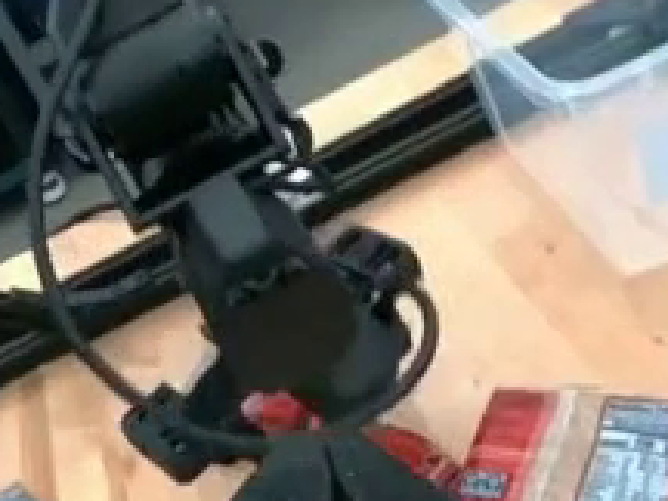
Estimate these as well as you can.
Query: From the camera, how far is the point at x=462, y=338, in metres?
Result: 0.627 metres
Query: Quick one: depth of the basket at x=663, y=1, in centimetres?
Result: 73.8 centimetres
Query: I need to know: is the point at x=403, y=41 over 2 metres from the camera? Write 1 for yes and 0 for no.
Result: 1
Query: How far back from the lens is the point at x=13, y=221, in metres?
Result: 2.850 metres
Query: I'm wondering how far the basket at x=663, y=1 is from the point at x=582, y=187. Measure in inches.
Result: 8.2 inches
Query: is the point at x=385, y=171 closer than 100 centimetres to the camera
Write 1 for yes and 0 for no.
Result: 1
